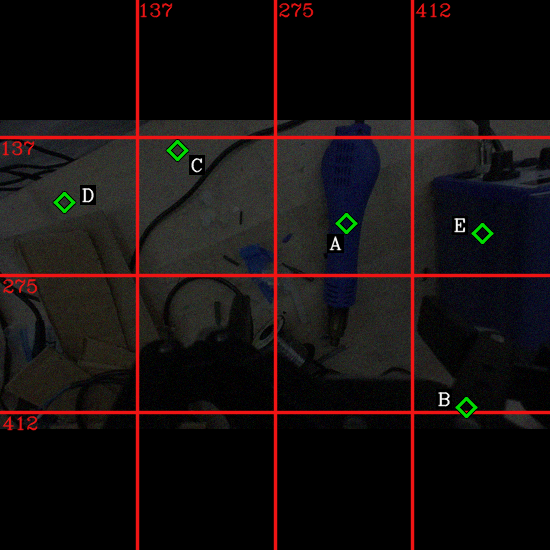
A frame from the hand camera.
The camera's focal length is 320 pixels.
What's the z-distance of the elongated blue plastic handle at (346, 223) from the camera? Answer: Looks like 0.311 m.
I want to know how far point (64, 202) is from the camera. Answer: Depth: 0.340 m.
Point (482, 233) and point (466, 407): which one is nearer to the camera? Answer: Closer: point (466, 407)
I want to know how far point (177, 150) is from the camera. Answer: 0.322 m, roughly.
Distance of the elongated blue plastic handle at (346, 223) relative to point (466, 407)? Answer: Roughly 0.252 m.
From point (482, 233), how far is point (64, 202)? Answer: I'd say 0.408 m.
